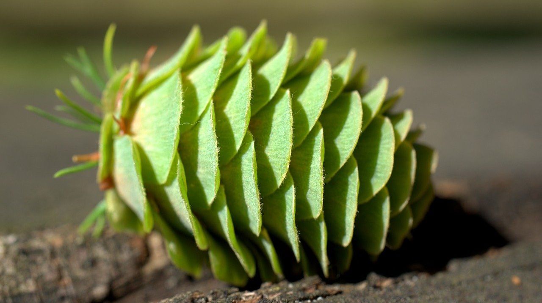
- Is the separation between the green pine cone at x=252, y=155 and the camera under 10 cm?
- Yes
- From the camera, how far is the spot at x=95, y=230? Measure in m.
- 0.069 m
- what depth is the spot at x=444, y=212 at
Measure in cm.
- 7.3 cm
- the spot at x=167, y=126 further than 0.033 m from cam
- Yes
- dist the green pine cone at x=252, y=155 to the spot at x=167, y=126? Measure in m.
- 0.008 m
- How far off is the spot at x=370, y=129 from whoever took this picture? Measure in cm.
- 5.7 cm
